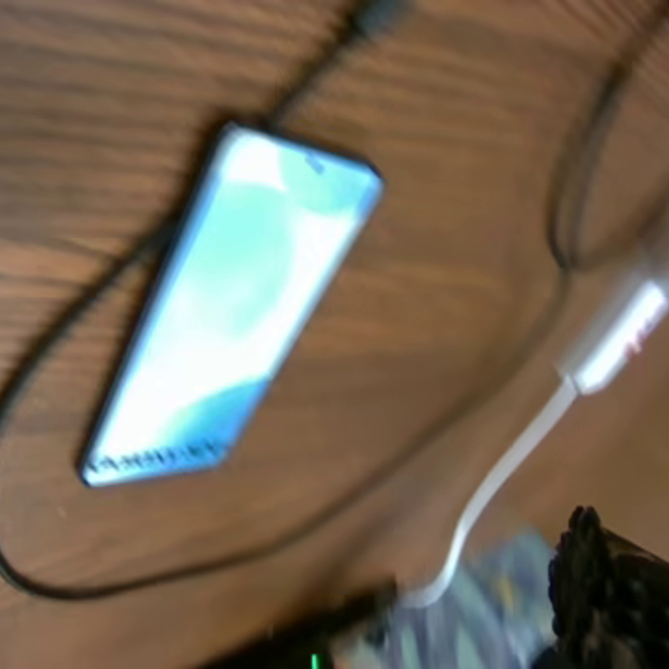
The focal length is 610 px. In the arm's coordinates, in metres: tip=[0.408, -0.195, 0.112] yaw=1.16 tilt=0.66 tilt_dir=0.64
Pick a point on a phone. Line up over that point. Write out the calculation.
Phone: pixel (285, 196)
Where the gripper would land: (33, 203)
Gap right in the picture ≈ 0.075 m
Gap up in the picture ≈ -0.015 m
Picture right, in the arm's axes = (cos(yaw), sin(yaw)) = (cos(1.16), sin(1.16)) = (0.399, 0.917)
Picture up, in the arm's axes = (-sin(yaw), cos(yaw)) = (-0.917, 0.399)
Move = gap right × picture right + gap up × picture up = 0.075 × (0.399, 0.917) + (-0.015) × (-0.917, 0.399) = (0.044, 0.063) m
Goal = tip + move = (0.408, -0.195) + (0.044, 0.063) = (0.452, -0.132) m
Length of the move = √(0.044² + 0.063²) = 0.077 m
Lined up before the move (within 0.02 m)? 0.077 ≥ 0.02, so no
